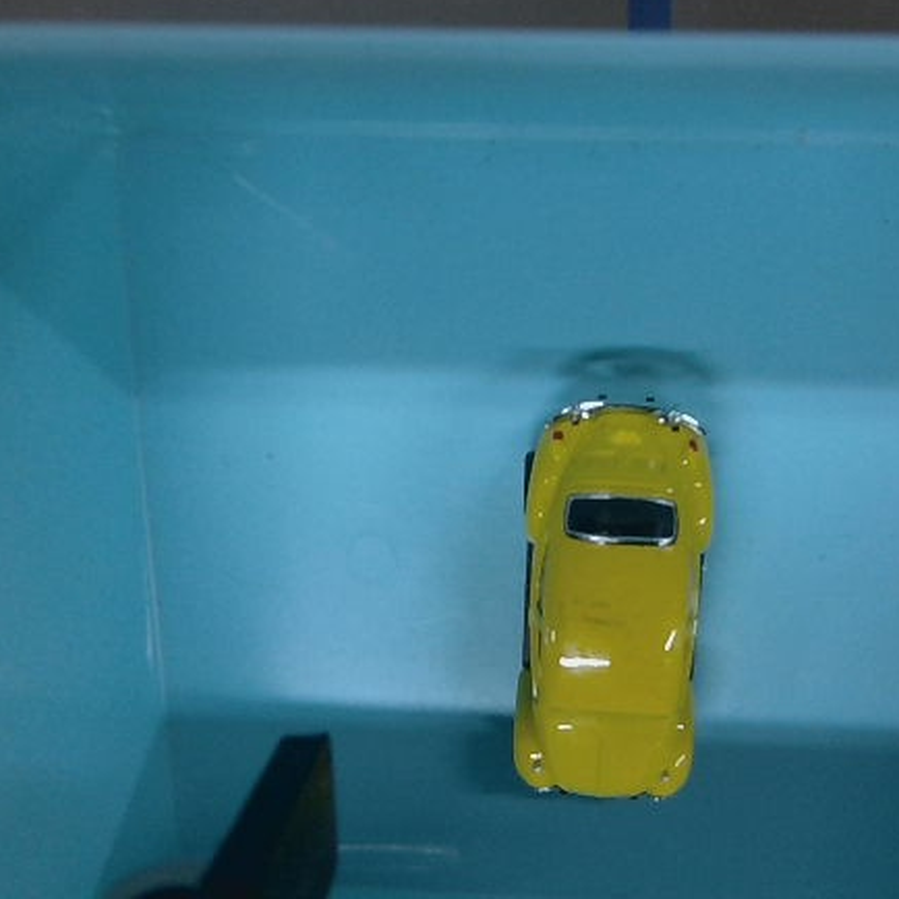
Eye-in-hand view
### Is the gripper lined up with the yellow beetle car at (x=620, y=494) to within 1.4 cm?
No.

